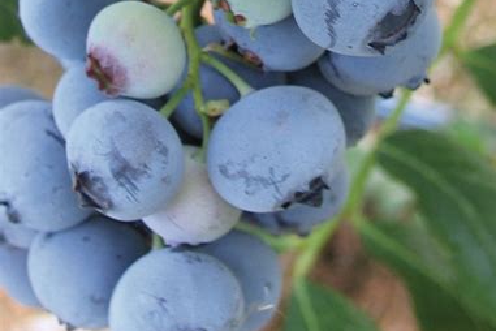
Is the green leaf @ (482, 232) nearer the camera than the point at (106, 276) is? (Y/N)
N
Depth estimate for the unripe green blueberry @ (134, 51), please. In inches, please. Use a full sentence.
The distance between the lens and the unripe green blueberry @ (134, 51) is 6.5 in.
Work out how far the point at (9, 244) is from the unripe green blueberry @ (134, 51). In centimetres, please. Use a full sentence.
Measured in 3D, the distance from the point at (9, 244) to the unripe green blueberry @ (134, 51) is 3.4 cm.
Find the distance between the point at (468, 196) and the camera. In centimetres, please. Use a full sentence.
The camera is separated from the point at (468, 196) by 25.5 cm.
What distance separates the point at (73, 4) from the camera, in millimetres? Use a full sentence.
Seen from the camera, the point at (73, 4) lies at a depth of 178 mm.
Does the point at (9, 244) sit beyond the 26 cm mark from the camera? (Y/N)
N
